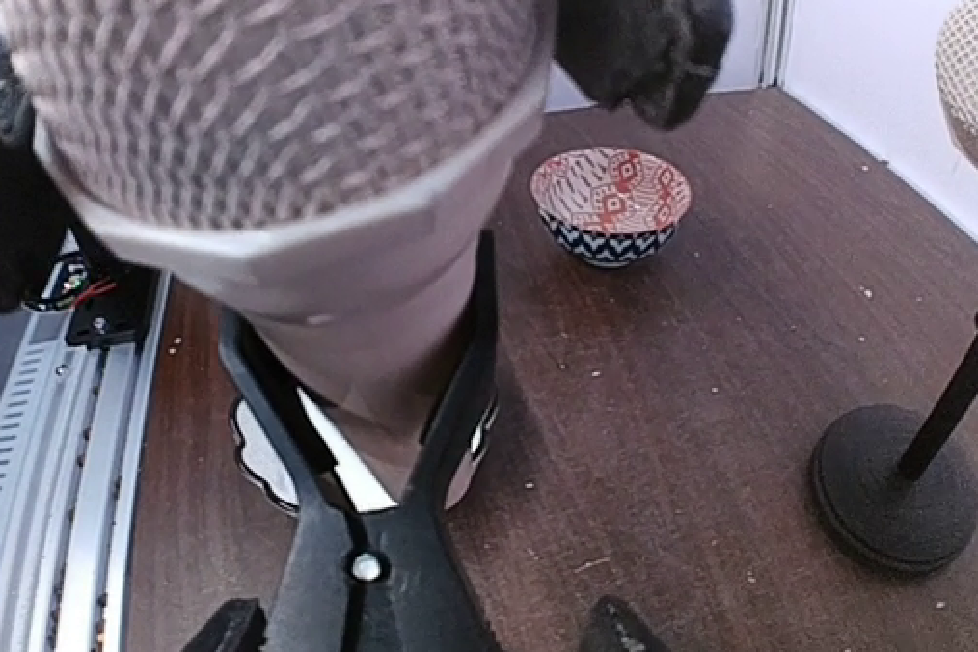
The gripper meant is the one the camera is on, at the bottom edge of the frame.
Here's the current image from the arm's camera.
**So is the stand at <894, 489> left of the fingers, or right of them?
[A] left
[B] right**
B

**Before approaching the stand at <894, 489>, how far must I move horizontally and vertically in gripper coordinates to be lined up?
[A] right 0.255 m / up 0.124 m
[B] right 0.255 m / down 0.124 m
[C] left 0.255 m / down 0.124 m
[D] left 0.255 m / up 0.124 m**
B

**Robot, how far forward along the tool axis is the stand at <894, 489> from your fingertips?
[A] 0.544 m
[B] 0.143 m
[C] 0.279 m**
B

